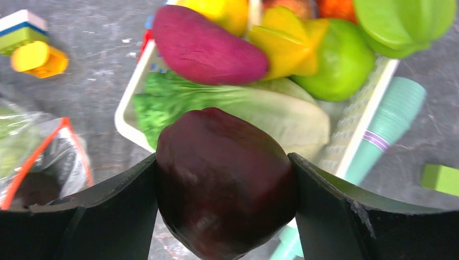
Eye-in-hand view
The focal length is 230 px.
Q1. Which horizontal direction does the magenta sweet potato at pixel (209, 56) take toward the white basket at pixel (333, 159) in this image, right or left?
(A) left
(B) right
A1. B

Q2. At a 2 centimeters opening, is the magenta sweet potato too wide for the gripper fingers?
(A) Yes
(B) No
A2. A

Q3. Choose down or up: on screen, which way is the white basket at pixel (333, 159) from the magenta sweet potato?
(A) up
(B) down
A3. B

